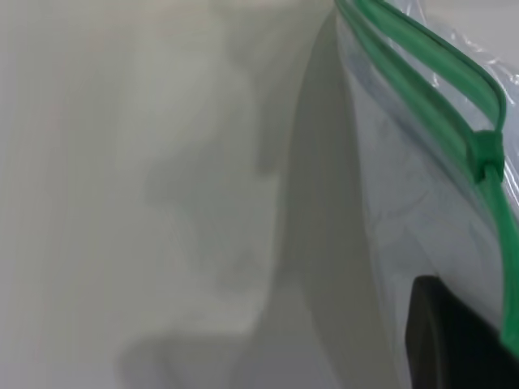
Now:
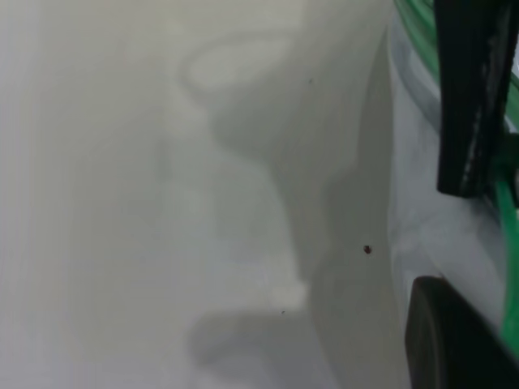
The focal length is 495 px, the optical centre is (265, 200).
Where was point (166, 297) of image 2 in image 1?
[166, 220]
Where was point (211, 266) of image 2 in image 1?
[214, 198]
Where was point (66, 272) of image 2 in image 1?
[69, 181]
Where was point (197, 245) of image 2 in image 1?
[203, 176]
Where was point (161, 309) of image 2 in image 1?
[160, 231]
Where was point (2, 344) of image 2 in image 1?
out of view
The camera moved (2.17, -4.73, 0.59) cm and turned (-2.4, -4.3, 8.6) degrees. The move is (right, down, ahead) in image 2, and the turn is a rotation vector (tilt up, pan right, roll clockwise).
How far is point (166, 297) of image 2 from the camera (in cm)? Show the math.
Same point in image 1: (166, 220)
Lens distortion: small
Without the rotation = (166, 220) rotated by (2.4, 4.3, -8.6) degrees = (207, 211)
Shift in y = 211 - 297 = -86 px
Pixels from centre = 211 - 200 = 11 px
Depth = (focal length * move down - pixels from centre * move ahead) / shift = (495 * (-4.73) - 11 * 0.59) / (-86) = (-2341.35 - 6.49) / (-86) = -2347.84 / (-86) = 27.3 cm
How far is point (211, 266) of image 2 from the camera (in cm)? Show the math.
Same point in image 1: (214, 198)
Lens distortion: small
Without the rotation = (214, 198) rotated by (2.4, 4.3, -8.6) degrees = (250, 182)
Shift in y = 182 - 266 = -84 px
Pixels from centre = 182 - 200 = -18 px
Depth = (focal length * move down - pixels from centre * move ahead) / shift = (495 * (-4.73) - (-18) * 0.59) / (-84) = (-2341.35 - (-10.62)) / (-84) = -2330.73 / (-84) = 27.7 cm
